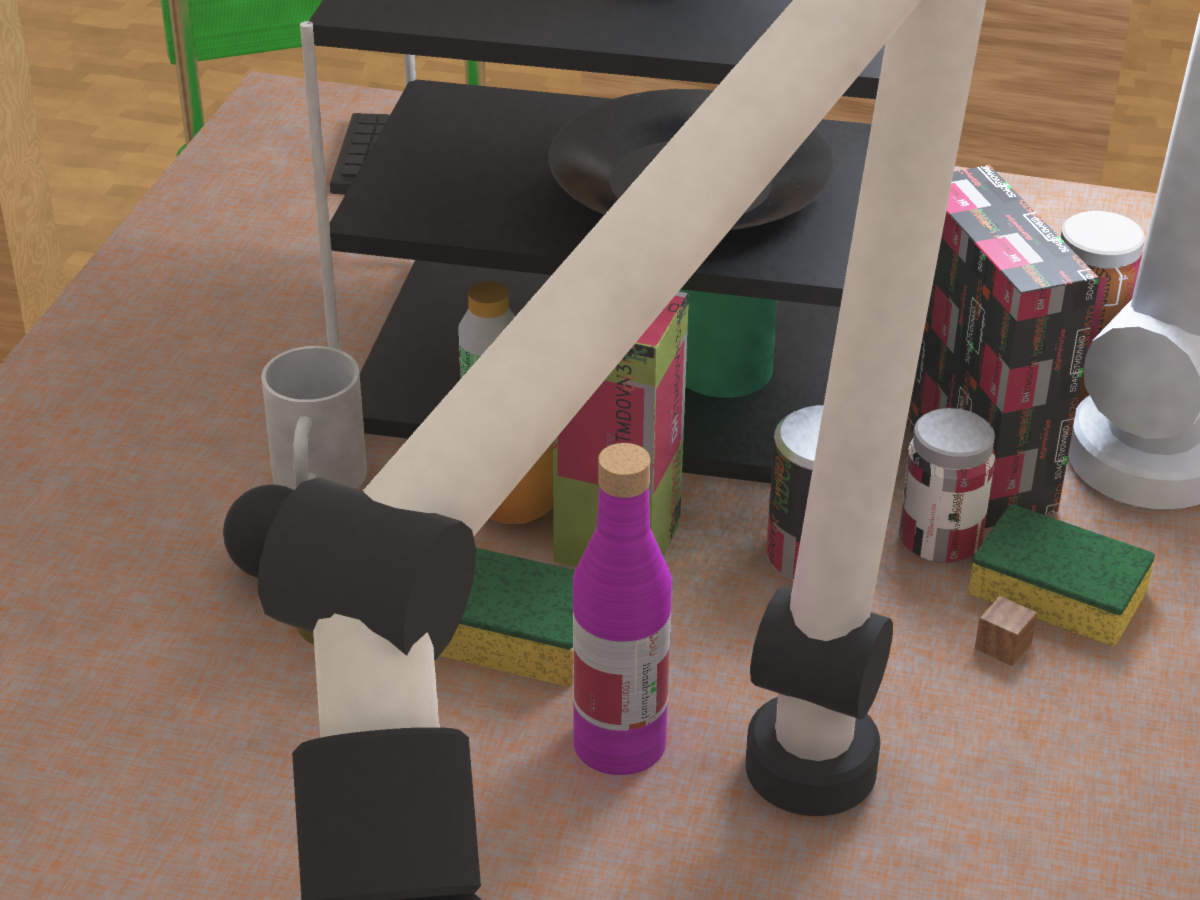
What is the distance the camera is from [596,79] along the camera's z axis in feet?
11.555

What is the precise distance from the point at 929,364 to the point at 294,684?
52.7 cm

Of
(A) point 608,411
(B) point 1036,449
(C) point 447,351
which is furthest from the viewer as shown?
(C) point 447,351

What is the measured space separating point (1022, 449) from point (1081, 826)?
303 mm

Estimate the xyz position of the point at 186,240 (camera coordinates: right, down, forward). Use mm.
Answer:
(-361, -183, 1852)

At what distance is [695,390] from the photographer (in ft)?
5.420

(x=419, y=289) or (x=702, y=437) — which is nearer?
(x=702, y=437)

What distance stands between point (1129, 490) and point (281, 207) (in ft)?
2.603

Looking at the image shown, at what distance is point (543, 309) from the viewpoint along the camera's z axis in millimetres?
934

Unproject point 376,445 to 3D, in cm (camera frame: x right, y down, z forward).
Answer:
(-17.1, -0.3, 162.1)

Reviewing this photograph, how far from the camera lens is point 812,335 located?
171.5cm

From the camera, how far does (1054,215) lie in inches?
74.61

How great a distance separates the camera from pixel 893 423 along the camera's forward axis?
1.206 metres

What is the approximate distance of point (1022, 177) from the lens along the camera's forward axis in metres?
1.948

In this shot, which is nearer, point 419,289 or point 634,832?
point 634,832

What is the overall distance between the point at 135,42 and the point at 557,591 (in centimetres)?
285.6

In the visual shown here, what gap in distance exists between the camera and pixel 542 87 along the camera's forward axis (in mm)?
3881
